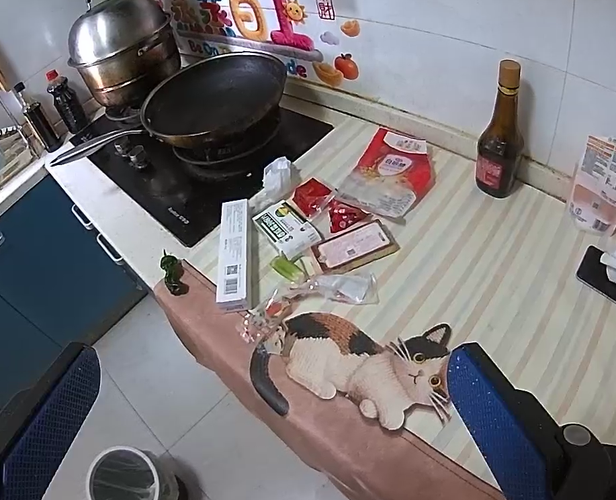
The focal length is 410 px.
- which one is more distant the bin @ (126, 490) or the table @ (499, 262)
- the bin
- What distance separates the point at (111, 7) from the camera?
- approximately 83.2 cm
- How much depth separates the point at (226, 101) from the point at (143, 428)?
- approximately 47.2 cm
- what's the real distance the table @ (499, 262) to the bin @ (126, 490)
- approximately 122.9 cm
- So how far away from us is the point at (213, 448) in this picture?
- approximately 125.2 cm
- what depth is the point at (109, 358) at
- approximately 153.0 cm
